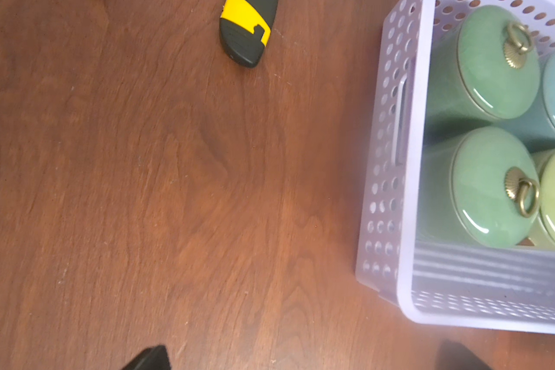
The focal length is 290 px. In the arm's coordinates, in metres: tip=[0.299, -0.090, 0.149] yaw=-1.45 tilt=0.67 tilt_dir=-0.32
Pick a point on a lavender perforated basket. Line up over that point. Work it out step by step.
Lavender perforated basket: at (549, 328)
Spot straight below the gripper: (248, 280)
Offset right in the image: about 0.198 m
Offset up in the image: about -0.028 m
Image right, in the arm's axes = (cos(yaw), sin(yaw)) = (cos(-1.45), sin(-1.45)) = (0.121, -0.993)
Image up, in the arm's axes = (-sin(yaw), cos(yaw)) = (0.993, 0.121)
Move = offset right * image right + offset up * image up = 0.198 * (0.121, -0.993) + (-0.028) * (0.993, 0.121) = (-0.004, -0.200) m
New position = tip + move = (0.299, -0.090) + (-0.004, -0.200) = (0.295, -0.290) m
Length of the move = sqrt((-0.004)^2 + (-0.200)^2) = 0.200 m
Lined up before moving (within 0.02 m)? 0.200 >= 0.02, so no
